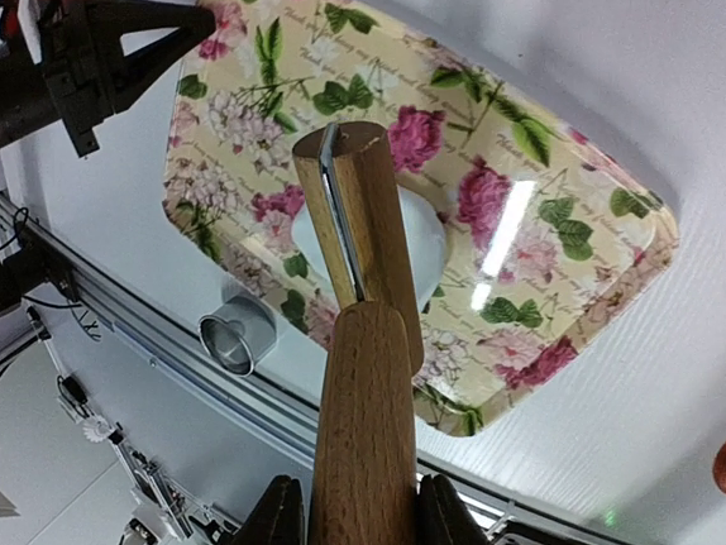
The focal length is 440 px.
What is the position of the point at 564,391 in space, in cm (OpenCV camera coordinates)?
(12.7, 7.5, 24.8)

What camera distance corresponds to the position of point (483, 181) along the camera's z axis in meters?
0.212

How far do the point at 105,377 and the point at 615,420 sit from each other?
743 mm

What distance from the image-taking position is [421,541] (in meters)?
0.076

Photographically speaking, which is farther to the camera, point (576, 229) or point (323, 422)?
point (576, 229)

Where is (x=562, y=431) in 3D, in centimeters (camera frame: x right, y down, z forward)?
(13.6, 10.9, 26.3)

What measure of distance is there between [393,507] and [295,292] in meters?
0.245

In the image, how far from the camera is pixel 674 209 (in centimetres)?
16.9

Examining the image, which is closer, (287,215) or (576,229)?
(576,229)

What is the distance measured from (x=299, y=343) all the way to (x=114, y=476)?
168.8 cm

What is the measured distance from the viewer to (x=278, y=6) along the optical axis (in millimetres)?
214

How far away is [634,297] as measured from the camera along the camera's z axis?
0.188m

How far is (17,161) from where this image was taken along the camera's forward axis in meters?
0.506

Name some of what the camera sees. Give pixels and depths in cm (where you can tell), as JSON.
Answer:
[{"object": "floral tray", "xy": [566, 221], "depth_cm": 20.0}, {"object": "wooden roller", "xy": [357, 230], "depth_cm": 12.8}, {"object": "shiny metal ring cutter", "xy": [234, 339]}]

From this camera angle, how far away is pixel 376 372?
0.110m

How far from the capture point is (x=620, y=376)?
22.3cm

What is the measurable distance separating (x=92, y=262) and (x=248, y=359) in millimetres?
308
